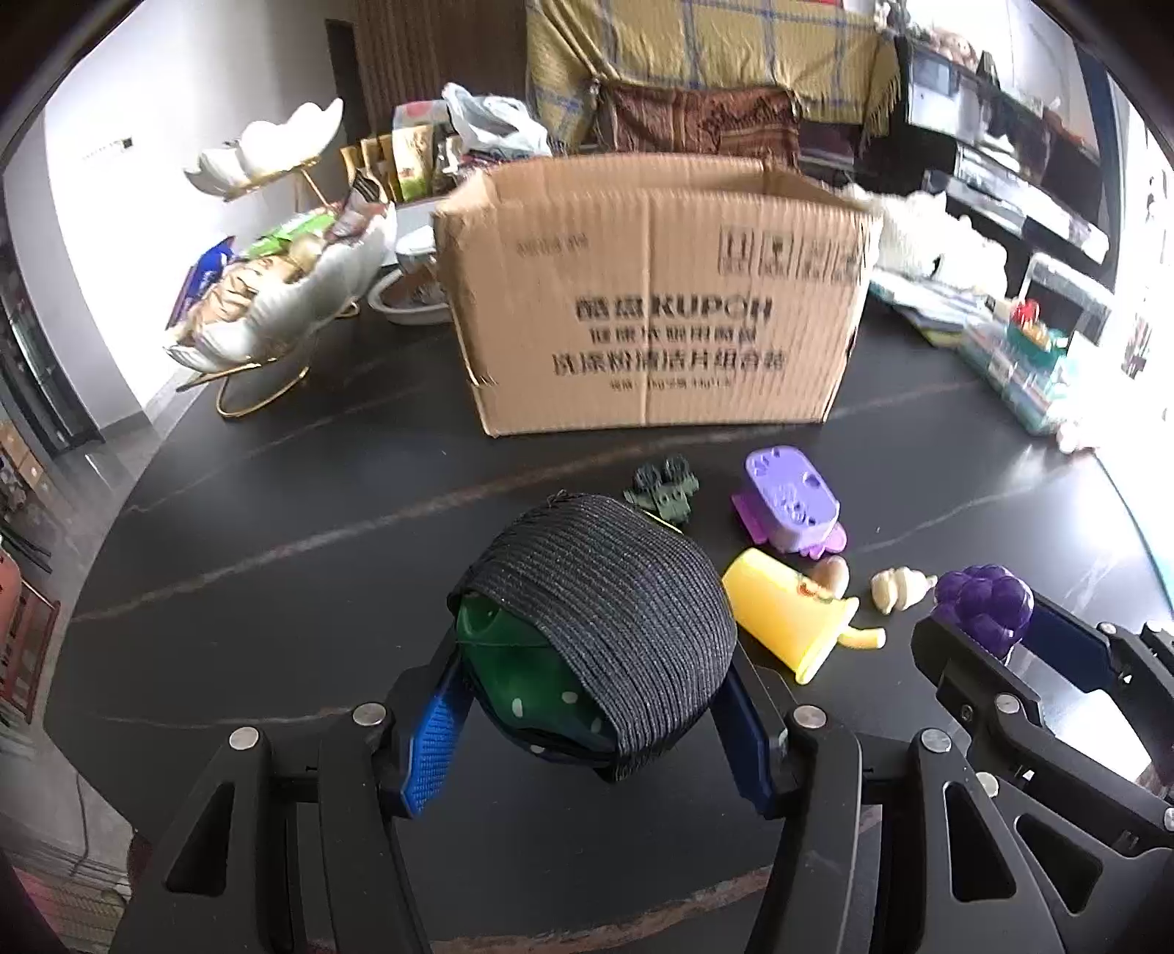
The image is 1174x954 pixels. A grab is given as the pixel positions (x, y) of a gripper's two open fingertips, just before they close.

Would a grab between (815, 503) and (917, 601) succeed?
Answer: No

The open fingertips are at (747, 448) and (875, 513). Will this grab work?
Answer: No

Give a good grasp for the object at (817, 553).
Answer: [[734, 473], [837, 570]]

